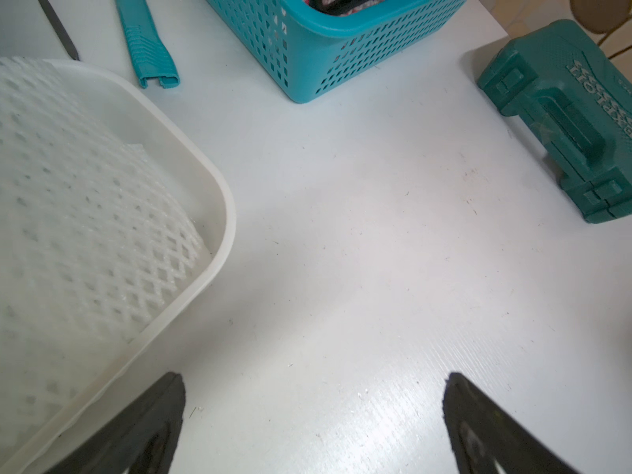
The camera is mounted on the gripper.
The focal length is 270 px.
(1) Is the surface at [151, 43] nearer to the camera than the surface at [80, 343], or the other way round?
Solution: the surface at [80, 343]
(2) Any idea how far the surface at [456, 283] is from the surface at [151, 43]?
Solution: 35.1 cm
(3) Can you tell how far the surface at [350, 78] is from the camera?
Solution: 30.5 cm
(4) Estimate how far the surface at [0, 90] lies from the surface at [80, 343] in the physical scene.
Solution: 12.2 cm
